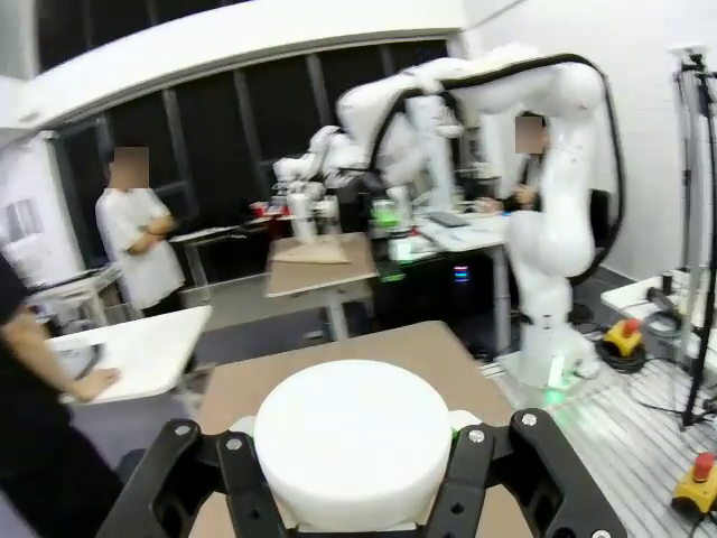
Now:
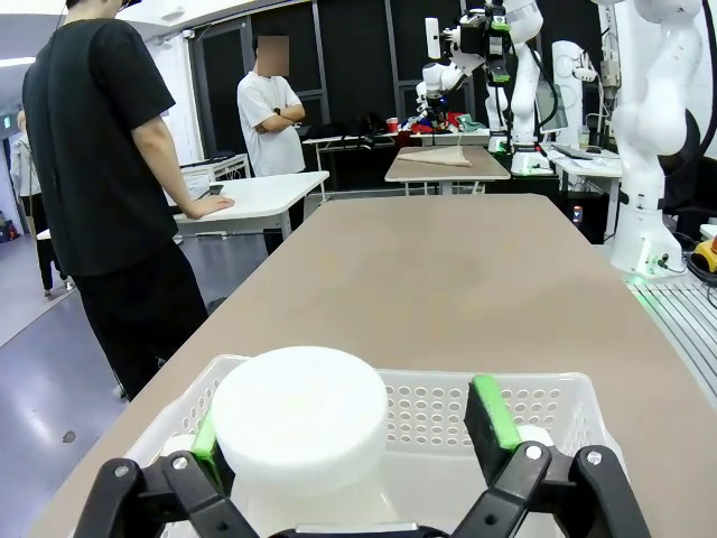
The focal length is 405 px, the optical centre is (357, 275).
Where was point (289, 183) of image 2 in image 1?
[171, 331]
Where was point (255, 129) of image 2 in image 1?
[126, 252]
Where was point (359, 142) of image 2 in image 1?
[230, 233]
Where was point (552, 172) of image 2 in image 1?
[435, 252]
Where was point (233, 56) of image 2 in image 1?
[94, 155]
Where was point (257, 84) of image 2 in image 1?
[120, 204]
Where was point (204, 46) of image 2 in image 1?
[65, 146]
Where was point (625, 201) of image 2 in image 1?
[529, 320]
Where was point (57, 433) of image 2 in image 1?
out of view
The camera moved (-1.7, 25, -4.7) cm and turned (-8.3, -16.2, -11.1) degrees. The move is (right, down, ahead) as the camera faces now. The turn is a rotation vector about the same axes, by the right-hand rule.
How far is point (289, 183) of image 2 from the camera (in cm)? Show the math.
Same point in image 1: (171, 331)
Lens distortion: too large to triangulate
Estimated depth ~ 143.6 cm
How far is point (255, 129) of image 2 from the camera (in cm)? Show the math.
Same point in image 1: (126, 252)
Lens distortion: too large to triangulate
Estimated depth ~ 223.5 cm
